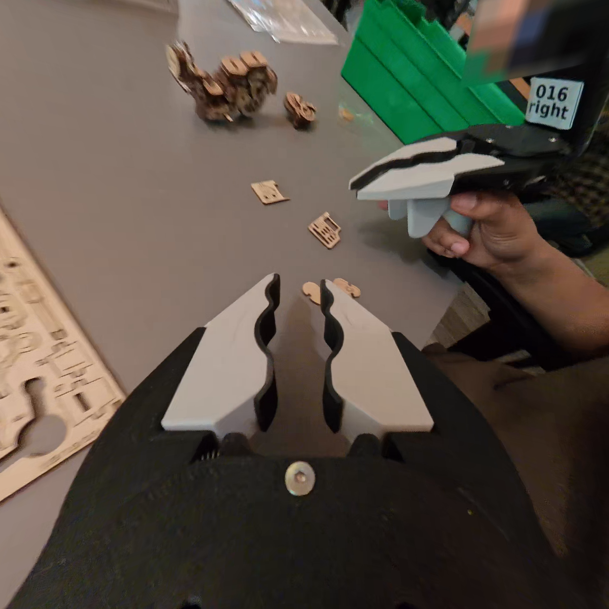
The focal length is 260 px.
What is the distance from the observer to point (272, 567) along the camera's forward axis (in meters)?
0.04

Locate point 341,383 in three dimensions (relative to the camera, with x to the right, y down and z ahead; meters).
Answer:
(0.011, 0.023, 0.074)

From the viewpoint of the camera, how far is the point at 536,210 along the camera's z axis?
4.340 ft

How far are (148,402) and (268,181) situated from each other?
0.23 metres

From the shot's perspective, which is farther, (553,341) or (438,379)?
(553,341)

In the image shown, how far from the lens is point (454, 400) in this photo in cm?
7.0

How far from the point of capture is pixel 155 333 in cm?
14.7

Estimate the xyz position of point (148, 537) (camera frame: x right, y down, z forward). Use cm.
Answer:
(-2.6, 3.9, 4.3)

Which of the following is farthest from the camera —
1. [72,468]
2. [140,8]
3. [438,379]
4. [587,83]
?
[140,8]

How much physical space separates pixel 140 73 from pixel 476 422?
0.34 m

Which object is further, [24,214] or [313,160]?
[313,160]

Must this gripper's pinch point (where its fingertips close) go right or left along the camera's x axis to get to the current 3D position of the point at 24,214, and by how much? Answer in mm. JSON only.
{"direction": "left", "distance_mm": 156}

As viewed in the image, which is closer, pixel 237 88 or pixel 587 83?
pixel 587 83

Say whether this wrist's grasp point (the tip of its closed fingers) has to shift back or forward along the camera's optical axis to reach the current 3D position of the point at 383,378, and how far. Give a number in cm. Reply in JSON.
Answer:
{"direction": "back", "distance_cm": 7.7}

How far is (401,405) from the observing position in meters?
0.07

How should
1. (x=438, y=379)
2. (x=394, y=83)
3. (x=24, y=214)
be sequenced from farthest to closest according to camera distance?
(x=394, y=83)
(x=24, y=214)
(x=438, y=379)

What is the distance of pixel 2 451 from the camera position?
0.10 m

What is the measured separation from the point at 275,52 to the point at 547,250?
424mm

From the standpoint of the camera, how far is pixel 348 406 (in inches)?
2.70

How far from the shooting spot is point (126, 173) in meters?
0.18

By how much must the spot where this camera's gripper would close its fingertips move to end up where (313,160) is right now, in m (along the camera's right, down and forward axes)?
(0.011, -0.150, 0.138)

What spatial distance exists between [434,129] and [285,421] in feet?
1.50

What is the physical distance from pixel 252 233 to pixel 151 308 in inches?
3.76

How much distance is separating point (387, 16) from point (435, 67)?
0.10 metres

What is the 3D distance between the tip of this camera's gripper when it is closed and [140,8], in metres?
0.36

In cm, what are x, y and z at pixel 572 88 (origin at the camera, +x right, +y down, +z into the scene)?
(18.3, -14.7, 17.5)

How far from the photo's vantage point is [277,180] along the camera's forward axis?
9.80 inches
